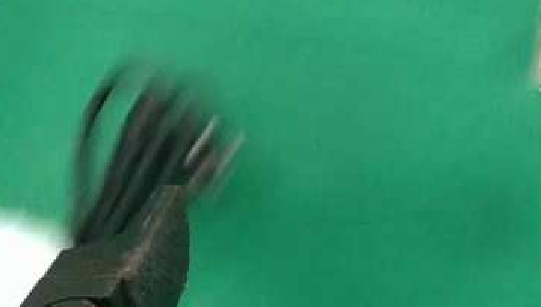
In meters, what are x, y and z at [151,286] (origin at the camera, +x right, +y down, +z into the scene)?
(-0.023, 0.026, 0.134)

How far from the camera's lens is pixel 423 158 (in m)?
0.343

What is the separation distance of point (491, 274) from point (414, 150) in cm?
7.6

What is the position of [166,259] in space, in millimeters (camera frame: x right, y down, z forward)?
(-22, 23, 145)

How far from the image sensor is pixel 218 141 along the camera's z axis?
1.175ft

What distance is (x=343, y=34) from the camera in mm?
367

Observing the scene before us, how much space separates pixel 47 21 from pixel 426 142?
0.222m

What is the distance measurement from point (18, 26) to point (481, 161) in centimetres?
26.6

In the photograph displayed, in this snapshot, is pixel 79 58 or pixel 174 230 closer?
pixel 174 230

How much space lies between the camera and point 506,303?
31.9cm

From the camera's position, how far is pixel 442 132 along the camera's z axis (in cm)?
34.6

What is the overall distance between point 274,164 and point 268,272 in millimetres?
57

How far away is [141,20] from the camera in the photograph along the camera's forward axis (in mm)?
382

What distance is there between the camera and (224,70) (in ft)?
1.212

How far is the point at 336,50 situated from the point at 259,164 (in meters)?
0.076

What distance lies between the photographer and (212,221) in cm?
34.8

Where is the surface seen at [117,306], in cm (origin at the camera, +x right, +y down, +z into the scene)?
(-2.6, 2.7, 11.9)

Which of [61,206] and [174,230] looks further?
[61,206]

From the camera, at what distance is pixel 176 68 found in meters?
0.372

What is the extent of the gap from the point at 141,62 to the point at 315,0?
0.336 feet
